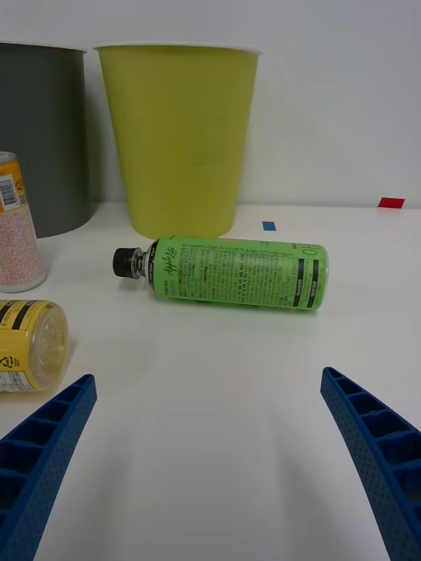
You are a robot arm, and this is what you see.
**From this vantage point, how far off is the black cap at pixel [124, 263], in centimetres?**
About 34.3 cm from the camera.

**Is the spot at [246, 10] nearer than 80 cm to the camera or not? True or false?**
True

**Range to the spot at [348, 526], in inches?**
It's 7.1 in away.

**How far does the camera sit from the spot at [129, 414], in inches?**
9.3 in, roughly.

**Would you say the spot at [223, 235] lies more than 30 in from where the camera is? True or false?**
False

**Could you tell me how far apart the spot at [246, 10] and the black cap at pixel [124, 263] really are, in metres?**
Roughly 0.401 m in a straight line.

